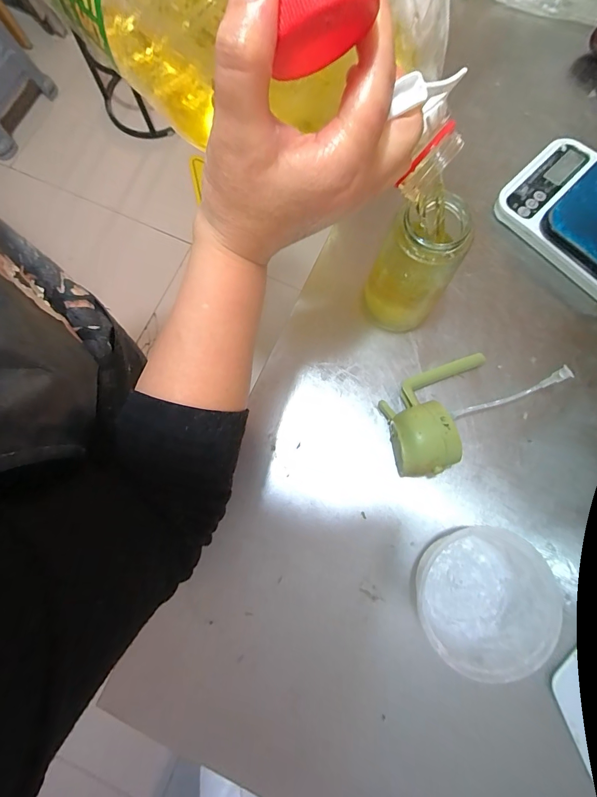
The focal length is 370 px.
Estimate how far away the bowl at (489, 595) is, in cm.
32.9
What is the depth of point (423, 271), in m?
0.312
